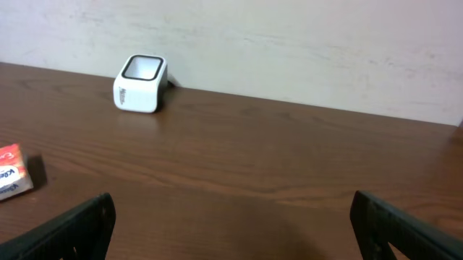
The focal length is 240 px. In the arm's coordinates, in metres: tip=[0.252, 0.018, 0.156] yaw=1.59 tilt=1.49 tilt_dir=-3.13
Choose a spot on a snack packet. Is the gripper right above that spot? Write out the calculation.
Snack packet: at (15, 178)
Going straight down, the gripper lands: below the image
Gap right in the image ≈ -0.235 m
Gap up in the image ≈ 0.138 m
Image right, in the arm's axes = (cos(yaw), sin(yaw)) = (cos(1.59), sin(1.59)) = (-0.019, 1.000)
Image up, in the arm's axes = (-sin(yaw), cos(yaw)) = (-1.000, -0.019)
Move = gap right × image right + gap up × image up = -0.235 × (-0.019, 1.000) + 0.138 × (-1.000, -0.019) = (-0.134, -0.238) m
Target = tip + move = (0.252, 0.018) + (-0.134, -0.238) = (0.118, -0.220) m
Length of the move = √((-0.134)² + (-0.238)²) = 0.273 m
Lined up (within 0.02 m)? 0.273 ≥ 0.02, so no
